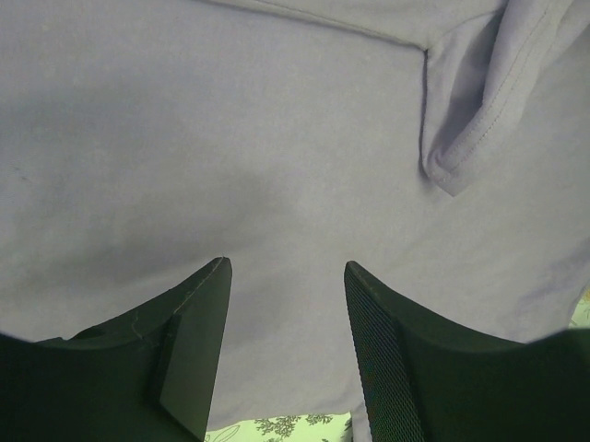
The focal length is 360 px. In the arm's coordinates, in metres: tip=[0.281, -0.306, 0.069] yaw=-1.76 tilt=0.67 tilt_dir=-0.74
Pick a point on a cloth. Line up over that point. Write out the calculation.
Cloth: at (179, 133)
Spot straight below the gripper: (249, 230)
Error right in the picture ≈ -0.032 m
Error up in the picture ≈ 0.052 m
Picture right, in the arm's axes = (cos(yaw), sin(yaw)) = (cos(-1.76), sin(-1.76)) = (-0.188, -0.982)
Picture up, in the arm's axes = (-sin(yaw), cos(yaw)) = (0.982, -0.188)
Move = error right × picture right + error up × picture up = -0.032 × (-0.188, -0.982) + 0.052 × (0.982, -0.188) = (0.057, 0.022) m
Goal = tip + move = (0.281, -0.306) + (0.057, 0.022) = (0.338, -0.284) m
Length of the move = √(0.057² + 0.022²) = 0.061 m
Lined up to begin with (within 0.02 m)? 0.061 ≥ 0.02, so no
